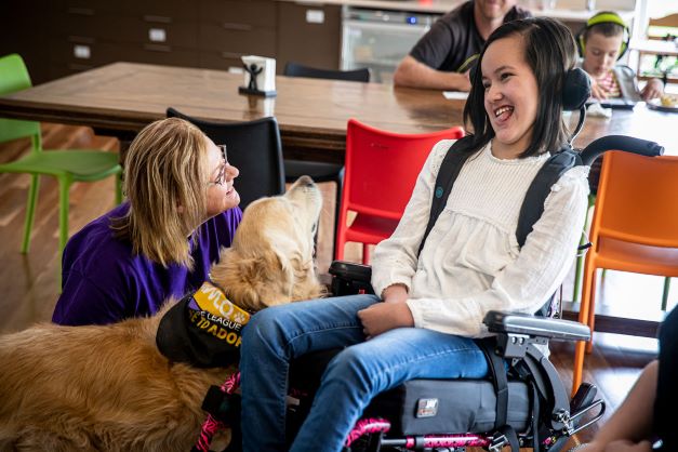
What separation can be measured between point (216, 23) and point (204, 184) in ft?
16.8

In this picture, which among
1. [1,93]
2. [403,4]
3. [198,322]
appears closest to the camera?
[198,322]

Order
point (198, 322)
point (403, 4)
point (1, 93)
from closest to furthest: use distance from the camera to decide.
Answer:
point (198, 322), point (1, 93), point (403, 4)

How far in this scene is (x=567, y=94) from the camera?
1845mm

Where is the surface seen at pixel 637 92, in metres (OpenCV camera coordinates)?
(1.49, -0.66, 3.96)

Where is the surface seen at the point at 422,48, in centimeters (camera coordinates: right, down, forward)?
(43, -92, 409)

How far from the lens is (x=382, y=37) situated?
6.73m

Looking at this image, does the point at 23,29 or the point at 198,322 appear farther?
the point at 23,29

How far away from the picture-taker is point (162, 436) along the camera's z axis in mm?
1771

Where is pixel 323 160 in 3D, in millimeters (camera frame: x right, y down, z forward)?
(-66, -285, 3459)

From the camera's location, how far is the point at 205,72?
13.7ft

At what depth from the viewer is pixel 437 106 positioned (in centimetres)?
354

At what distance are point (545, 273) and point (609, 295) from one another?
2.22 meters

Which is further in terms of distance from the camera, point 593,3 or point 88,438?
point 593,3

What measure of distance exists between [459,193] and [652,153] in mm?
453

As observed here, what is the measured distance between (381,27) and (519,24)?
194 inches

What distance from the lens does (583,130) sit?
3121 mm

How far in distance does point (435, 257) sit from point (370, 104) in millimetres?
1715

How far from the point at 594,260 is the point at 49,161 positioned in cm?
245

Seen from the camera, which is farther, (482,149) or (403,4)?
(403,4)

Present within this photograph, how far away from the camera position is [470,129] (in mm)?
2291

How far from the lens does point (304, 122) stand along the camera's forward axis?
9.97 ft

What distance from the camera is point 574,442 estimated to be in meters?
2.53
